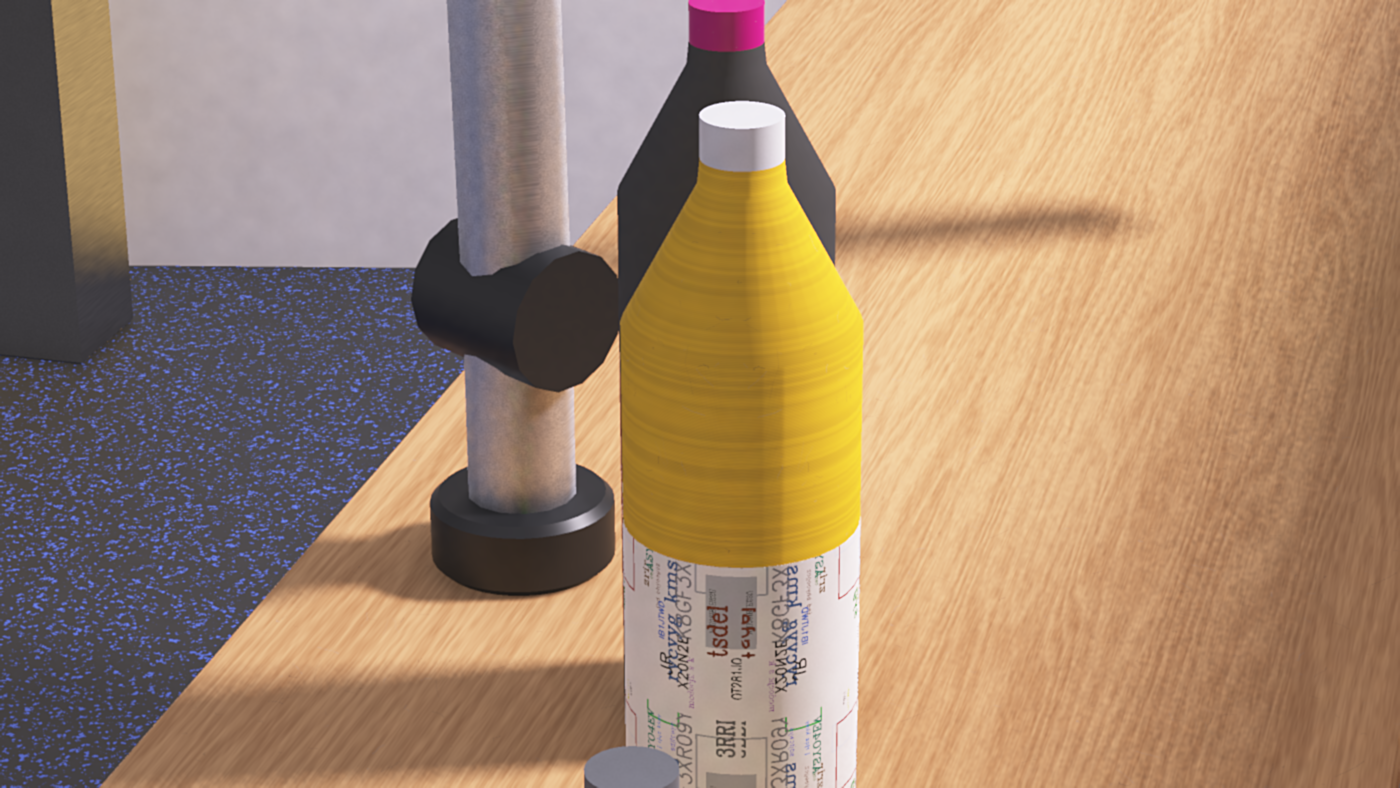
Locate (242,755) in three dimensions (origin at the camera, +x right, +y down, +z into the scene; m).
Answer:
(-0.191, 0.151, 1.362)

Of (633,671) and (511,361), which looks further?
(511,361)

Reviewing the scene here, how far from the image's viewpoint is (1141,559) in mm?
1529

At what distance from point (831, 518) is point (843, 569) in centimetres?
2.5

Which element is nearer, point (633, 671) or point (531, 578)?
point (633, 671)

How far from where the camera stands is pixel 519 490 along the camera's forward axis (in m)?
1.491

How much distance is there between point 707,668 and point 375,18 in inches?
127.40

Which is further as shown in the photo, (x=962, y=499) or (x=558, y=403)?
(x=962, y=499)

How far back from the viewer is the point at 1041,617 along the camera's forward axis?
1.475 m

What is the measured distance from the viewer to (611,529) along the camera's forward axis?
1515 mm

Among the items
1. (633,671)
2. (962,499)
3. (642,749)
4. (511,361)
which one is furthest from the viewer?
(962,499)

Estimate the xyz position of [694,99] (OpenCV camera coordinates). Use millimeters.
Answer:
(-2, -115, 1280)

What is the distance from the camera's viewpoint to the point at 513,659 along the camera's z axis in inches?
56.69

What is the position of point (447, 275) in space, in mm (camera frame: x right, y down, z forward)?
(-113, -53, 1467)

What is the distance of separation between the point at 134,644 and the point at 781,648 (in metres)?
2.363

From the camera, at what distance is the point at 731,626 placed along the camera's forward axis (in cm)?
118.2

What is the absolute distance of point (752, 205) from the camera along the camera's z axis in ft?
3.763

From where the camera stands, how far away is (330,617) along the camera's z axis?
147.8 centimetres

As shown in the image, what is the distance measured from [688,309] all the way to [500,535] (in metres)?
0.357

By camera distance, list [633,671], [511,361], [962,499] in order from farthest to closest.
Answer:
[962,499] > [511,361] > [633,671]

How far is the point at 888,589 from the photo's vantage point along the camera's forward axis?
150.2cm

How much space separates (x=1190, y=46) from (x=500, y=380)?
939mm

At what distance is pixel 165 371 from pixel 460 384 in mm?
2482
